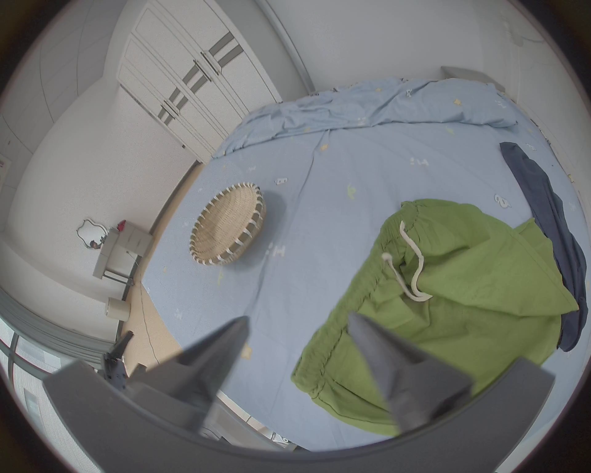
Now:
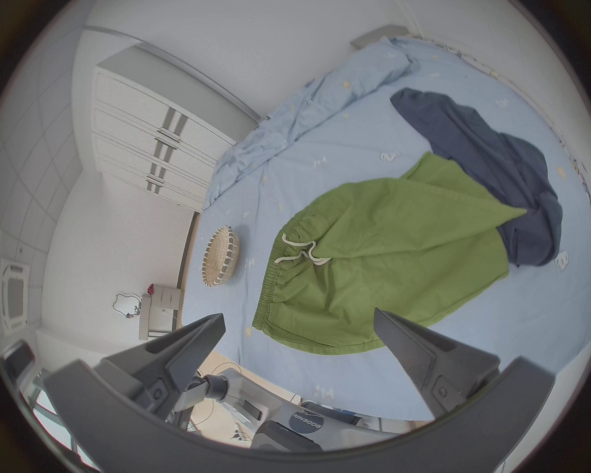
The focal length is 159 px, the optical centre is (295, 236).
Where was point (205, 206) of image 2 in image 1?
[217, 155]
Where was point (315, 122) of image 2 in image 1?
[411, 118]
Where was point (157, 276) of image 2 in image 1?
[132, 214]
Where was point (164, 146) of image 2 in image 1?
[199, 73]
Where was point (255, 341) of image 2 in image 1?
[256, 372]
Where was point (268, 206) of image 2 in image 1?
[326, 182]
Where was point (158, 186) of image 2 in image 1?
[171, 116]
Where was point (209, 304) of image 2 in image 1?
[185, 280]
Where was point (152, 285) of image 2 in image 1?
[124, 222]
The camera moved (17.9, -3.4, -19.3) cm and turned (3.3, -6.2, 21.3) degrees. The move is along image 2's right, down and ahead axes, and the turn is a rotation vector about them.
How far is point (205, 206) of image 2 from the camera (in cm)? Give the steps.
In image 1: (217, 155)
Lens distortion: too large to triangulate
Depth by eye ≈ 124.8 cm
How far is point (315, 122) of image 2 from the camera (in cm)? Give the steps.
In image 1: (411, 118)
Lens distortion: too large to triangulate
Depth by eye ≈ 56.2 cm
